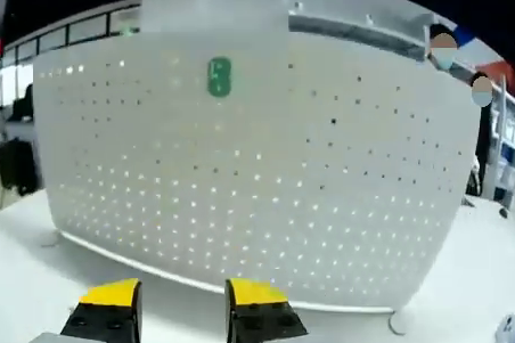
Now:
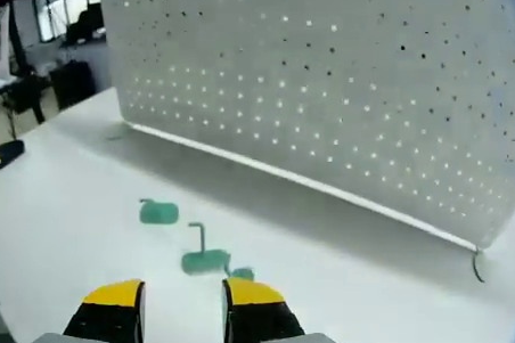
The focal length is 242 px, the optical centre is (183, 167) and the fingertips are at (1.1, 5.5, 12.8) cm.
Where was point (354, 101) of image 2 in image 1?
[261, 214]
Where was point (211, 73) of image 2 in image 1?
[132, 191]
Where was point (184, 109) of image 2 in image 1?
[112, 220]
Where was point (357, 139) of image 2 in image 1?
[266, 243]
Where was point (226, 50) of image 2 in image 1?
[144, 175]
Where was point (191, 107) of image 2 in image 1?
[118, 219]
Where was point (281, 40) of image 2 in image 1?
[191, 167]
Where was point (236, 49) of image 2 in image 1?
[152, 175]
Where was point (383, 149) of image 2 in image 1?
[291, 248]
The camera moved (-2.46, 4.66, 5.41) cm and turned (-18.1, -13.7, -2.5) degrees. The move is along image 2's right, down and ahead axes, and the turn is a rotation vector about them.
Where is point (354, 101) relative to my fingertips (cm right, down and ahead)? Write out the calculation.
Match in image 1: (261, 214)
Lens distortion: too large to triangulate
Depth by eye ≈ 20.3 cm
Right of the camera ≈ 18.2 cm
Down from the camera ≈ -7.0 cm
From the fingertips = (right, down, depth) - fingertips = (18.2, -7.0, 20.3) - (1.1, 5.5, 12.8) = (17.1, -12.5, 7.5) cm
If I closed now, would that point be between the fingertips? no
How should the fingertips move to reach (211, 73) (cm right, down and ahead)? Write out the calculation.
Match in image 1: (132, 191)
Lens distortion: too large to triangulate
Depth by eye ≈ 29.3 cm
Right of the camera ≈ 3.6 cm
Down from the camera ≈ -12.1 cm
From the fingertips = (right, down, depth) - fingertips = (3.6, -12.1, 29.3) - (1.1, 5.5, 12.8) = (2.5, -17.6, 16.5) cm
If I closed now, would that point be between the fingertips? no
